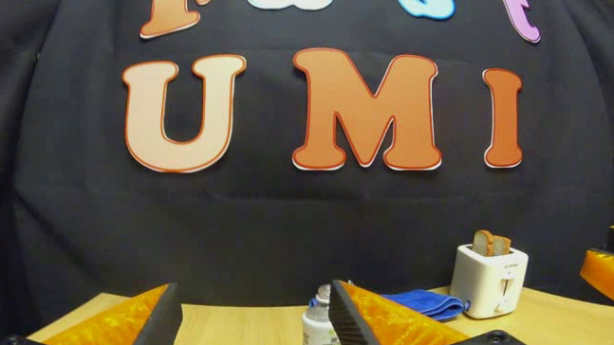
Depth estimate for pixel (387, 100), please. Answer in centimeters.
64.3

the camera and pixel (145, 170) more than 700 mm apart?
no

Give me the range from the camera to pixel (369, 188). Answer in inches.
25.4

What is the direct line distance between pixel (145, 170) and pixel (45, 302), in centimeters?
55.7

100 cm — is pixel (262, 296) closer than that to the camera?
yes

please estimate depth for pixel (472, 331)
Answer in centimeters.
46.2

